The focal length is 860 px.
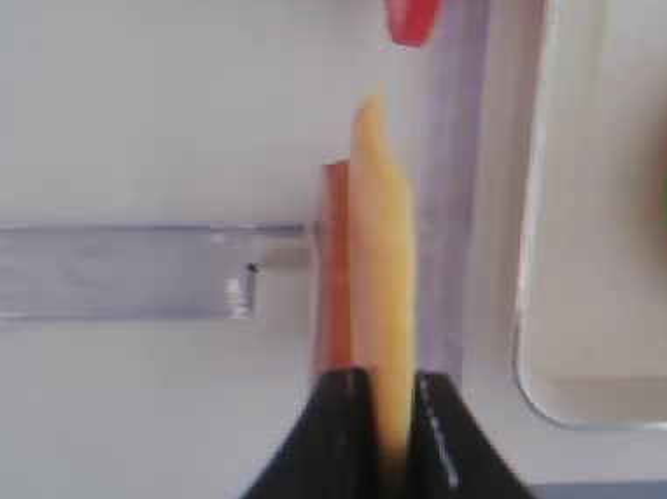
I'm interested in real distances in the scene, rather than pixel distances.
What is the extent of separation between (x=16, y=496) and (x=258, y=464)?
0.085 meters

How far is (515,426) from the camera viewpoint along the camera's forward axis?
1.082 feet

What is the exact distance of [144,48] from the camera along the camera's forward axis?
28.6 centimetres

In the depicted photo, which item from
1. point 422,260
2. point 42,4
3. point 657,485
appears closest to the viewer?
point 42,4

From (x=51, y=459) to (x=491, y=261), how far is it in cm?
17.2

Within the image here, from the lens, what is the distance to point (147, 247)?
300 millimetres

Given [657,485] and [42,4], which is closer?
[42,4]

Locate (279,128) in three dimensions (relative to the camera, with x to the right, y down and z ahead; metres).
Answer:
(-0.019, -0.042, 0.295)

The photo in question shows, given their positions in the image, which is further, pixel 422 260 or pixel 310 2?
pixel 422 260

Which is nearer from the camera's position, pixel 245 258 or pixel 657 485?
pixel 245 258

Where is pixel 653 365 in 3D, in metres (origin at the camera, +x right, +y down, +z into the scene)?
(0.123, 0.044, 0.327)

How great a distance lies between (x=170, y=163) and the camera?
295 mm

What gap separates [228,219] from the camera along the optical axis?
0.300 meters

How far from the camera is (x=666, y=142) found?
0.306m

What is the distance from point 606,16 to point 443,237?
0.096m

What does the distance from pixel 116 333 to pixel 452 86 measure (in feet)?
0.478

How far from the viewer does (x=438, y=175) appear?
30.3cm

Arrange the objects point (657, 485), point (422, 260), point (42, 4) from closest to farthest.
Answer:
point (42, 4) → point (422, 260) → point (657, 485)

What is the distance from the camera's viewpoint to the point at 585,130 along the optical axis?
0.302m

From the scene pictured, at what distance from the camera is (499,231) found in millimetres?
307

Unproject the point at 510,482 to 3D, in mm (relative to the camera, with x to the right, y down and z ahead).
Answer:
(18, 24, 88)

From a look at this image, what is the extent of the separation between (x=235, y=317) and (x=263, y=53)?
93 millimetres

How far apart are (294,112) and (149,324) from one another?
0.090 metres
